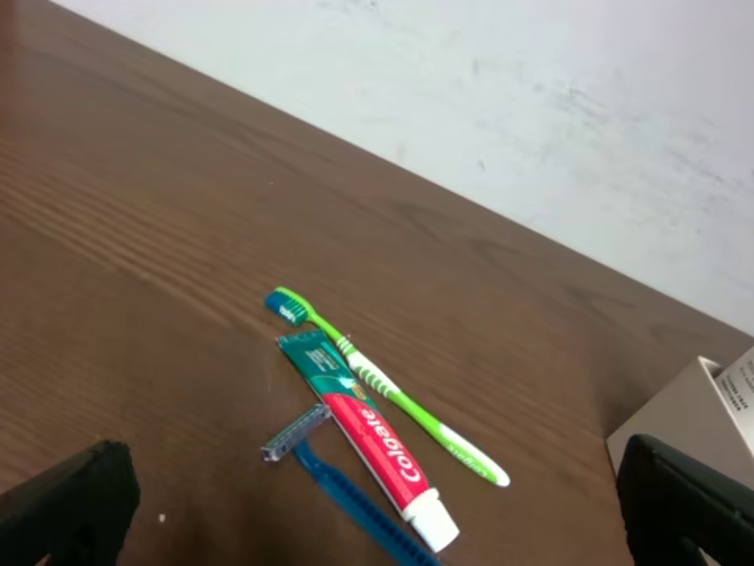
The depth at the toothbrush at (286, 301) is 33.3 centimeters.
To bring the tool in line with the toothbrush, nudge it left.
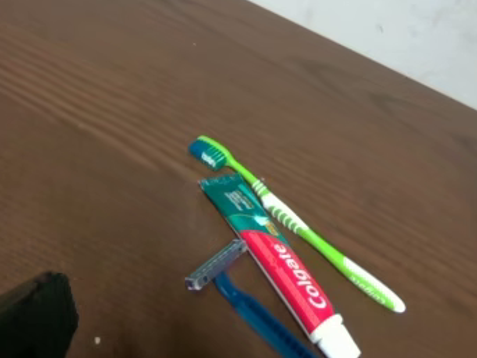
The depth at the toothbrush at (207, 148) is 33.3 centimeters.
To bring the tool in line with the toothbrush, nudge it left.
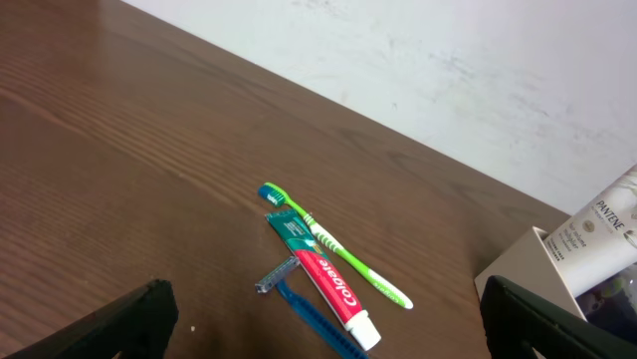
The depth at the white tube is 25.6 centimeters.
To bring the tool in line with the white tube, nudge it right.
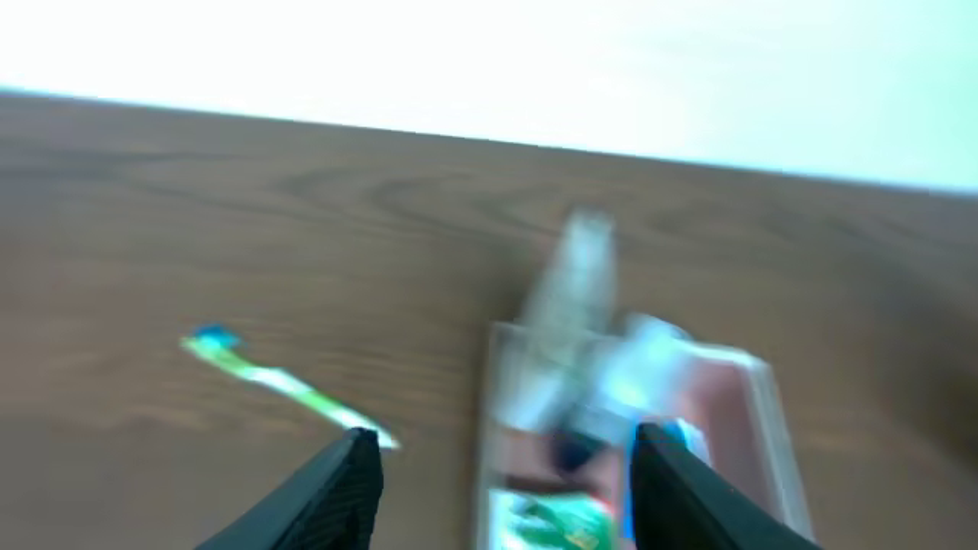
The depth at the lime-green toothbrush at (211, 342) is 40.9 centimeters.
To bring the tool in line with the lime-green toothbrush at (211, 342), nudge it left.
